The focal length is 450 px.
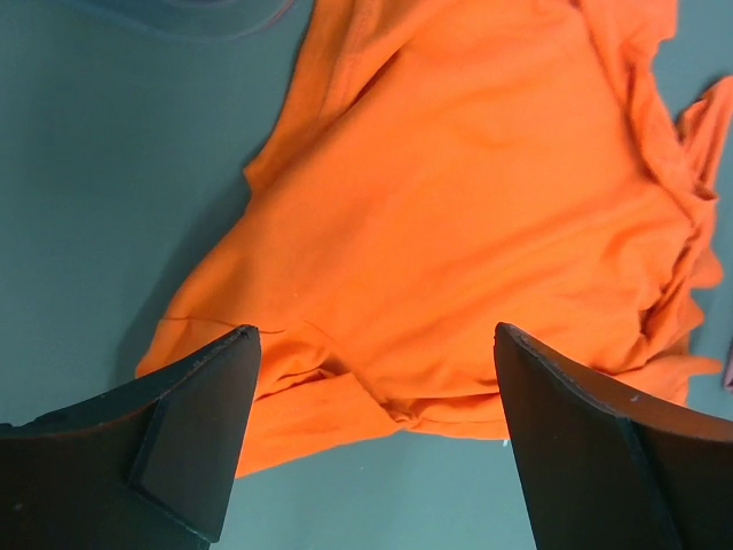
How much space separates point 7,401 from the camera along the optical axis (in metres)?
0.20

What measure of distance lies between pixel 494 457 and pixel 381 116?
0.28 meters

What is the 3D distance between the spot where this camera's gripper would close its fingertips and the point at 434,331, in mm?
161

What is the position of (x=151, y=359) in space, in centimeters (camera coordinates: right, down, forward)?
(-10.4, 3.9, 21.0)

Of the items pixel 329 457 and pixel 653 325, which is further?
pixel 653 325

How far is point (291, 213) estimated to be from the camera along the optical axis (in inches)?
8.73

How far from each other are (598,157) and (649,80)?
68mm

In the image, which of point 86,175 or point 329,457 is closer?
point 86,175

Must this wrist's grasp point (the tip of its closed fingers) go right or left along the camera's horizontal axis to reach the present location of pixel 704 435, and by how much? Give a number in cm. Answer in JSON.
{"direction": "right", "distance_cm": 4.2}

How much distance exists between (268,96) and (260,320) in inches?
4.47

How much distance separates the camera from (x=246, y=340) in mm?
134

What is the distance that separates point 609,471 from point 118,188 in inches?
8.53

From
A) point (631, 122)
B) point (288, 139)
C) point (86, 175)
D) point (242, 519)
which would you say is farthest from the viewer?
point (631, 122)

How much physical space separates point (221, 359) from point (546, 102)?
29.1 centimetres

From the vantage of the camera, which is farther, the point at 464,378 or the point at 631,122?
the point at 631,122

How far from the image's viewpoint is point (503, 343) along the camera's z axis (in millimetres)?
137

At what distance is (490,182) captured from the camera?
30.2 cm

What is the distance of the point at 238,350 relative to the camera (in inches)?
4.98

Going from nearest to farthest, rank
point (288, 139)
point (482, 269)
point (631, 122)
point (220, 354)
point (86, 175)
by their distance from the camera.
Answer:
point (220, 354) < point (86, 175) < point (288, 139) < point (482, 269) < point (631, 122)

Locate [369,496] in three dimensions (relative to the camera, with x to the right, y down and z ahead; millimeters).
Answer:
(-2, 155, 312)

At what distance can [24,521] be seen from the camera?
0.184 ft

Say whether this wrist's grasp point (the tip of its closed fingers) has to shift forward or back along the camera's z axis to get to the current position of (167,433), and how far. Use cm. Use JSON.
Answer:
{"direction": "back", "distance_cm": 6.4}

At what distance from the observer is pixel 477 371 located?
0.33m

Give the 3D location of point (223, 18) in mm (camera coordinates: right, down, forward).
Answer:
(-71, -122, 211)

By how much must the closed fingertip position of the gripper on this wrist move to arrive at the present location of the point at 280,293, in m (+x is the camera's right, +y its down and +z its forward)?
(-0.046, -0.010, 0.069)

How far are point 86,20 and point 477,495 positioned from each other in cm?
39.8

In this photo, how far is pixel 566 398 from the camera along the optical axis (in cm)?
9.0
